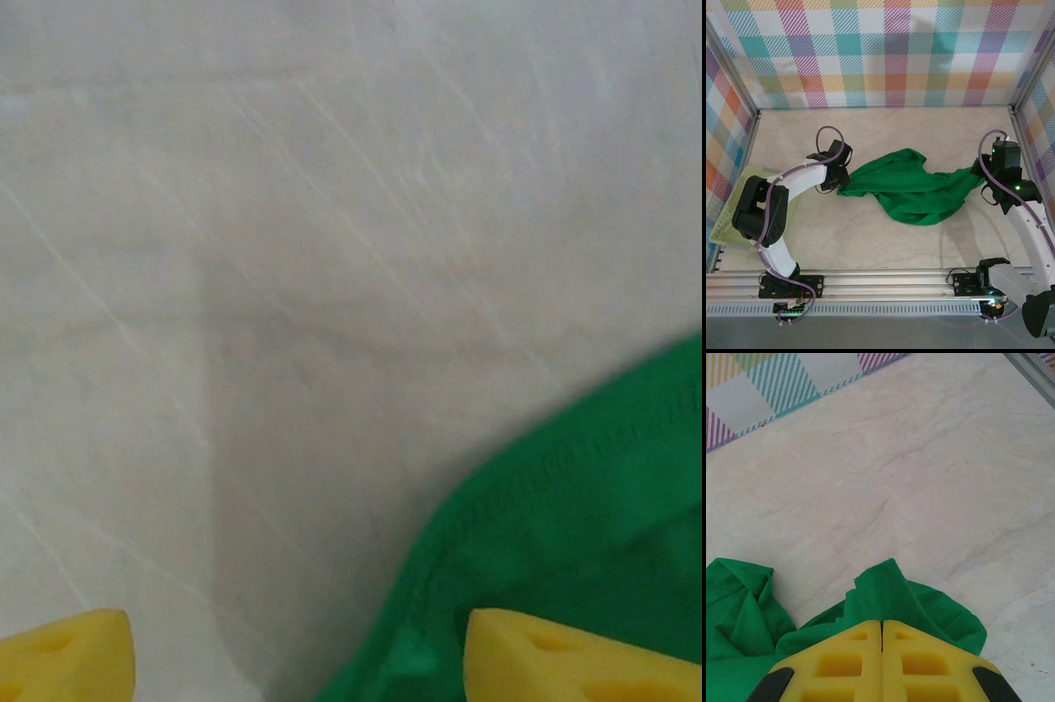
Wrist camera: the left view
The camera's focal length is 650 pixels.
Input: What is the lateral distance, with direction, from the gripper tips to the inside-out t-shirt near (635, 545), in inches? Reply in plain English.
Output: Taken left-right from the claw, the inside-out t-shirt near (635, 545) is located 2.4 inches right.
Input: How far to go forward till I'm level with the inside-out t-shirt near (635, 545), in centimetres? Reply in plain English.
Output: The approach depth from the fingertips to the inside-out t-shirt near (635, 545) is about 2.6 centimetres.
